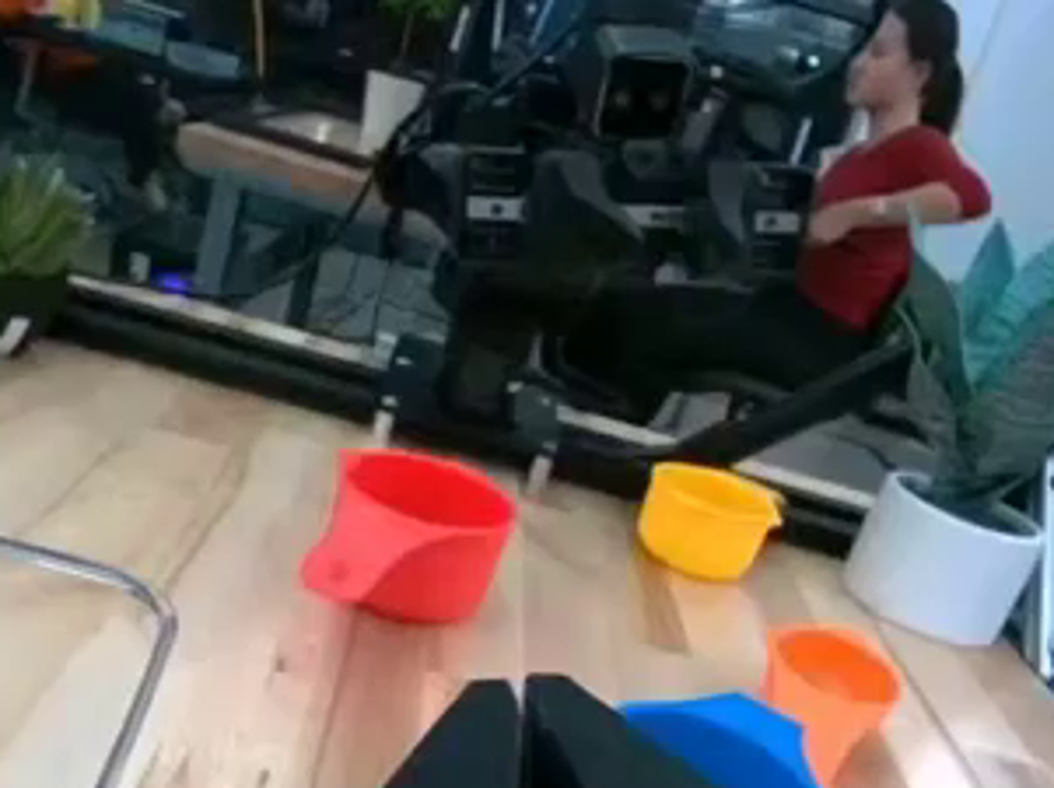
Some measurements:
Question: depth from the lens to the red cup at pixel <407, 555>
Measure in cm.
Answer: 50.1 cm

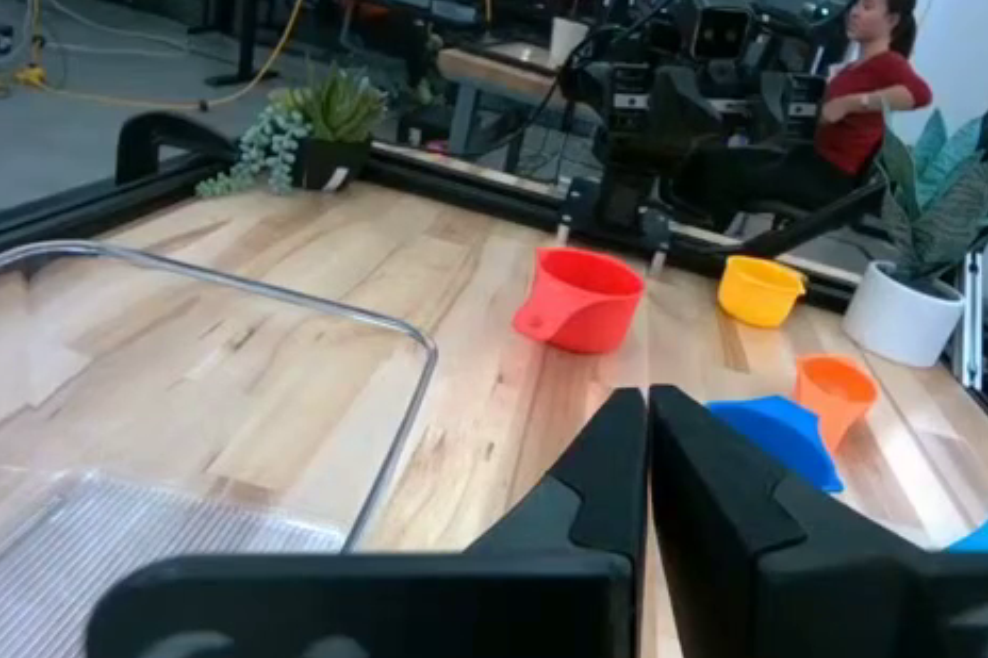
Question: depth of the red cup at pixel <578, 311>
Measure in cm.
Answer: 50.1 cm

